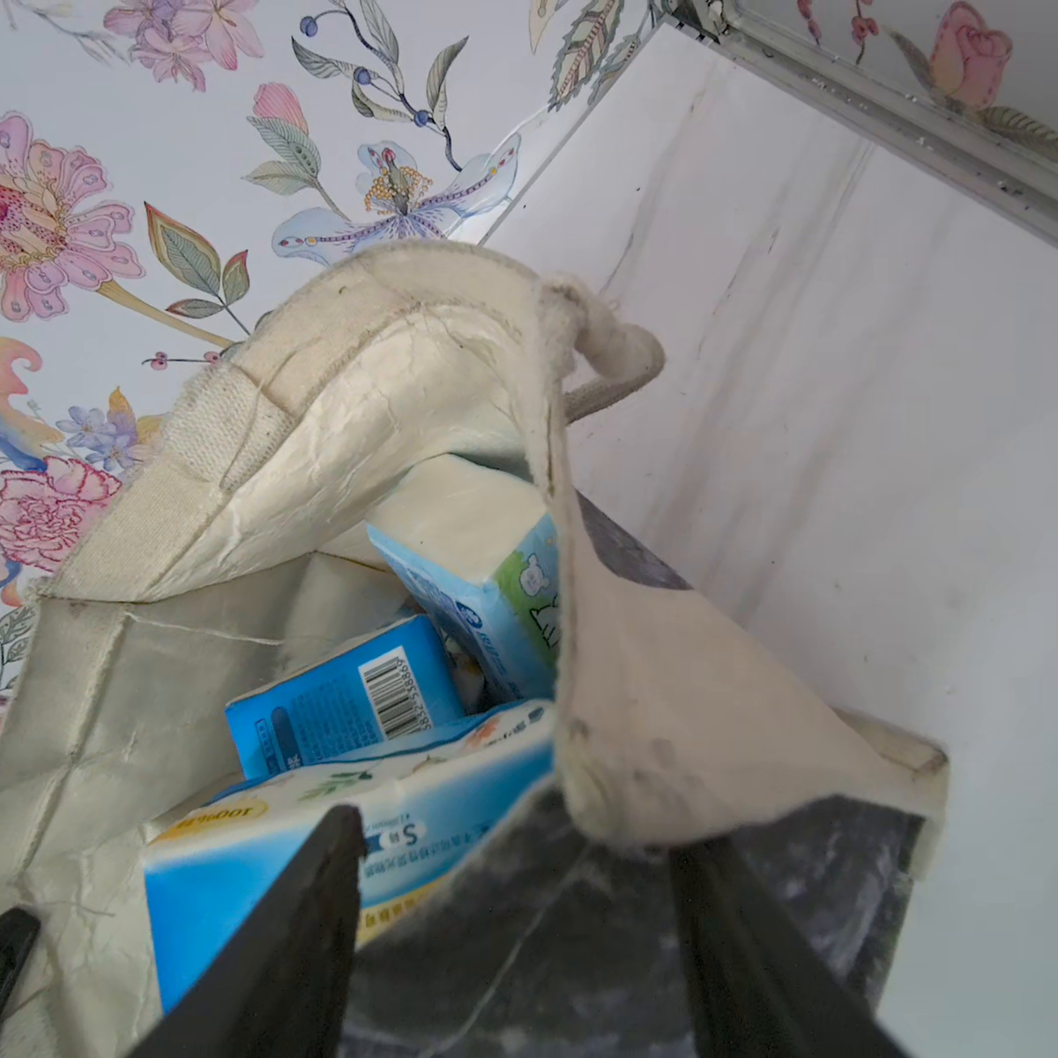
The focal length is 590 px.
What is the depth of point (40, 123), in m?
0.416
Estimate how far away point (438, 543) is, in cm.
23.9
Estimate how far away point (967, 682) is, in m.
0.267
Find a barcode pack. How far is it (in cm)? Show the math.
Position in the image: (329, 704)
Endpoints: (232, 736), (447, 664)
Span in the image = √((447 − 232)² + (736 − 664)²) = 227 px
Real span ≈ 9.7 cm
Depth = focal length × real span ÷ span in the image = 590 × 9.7 ÷ 227 = 25.2 cm
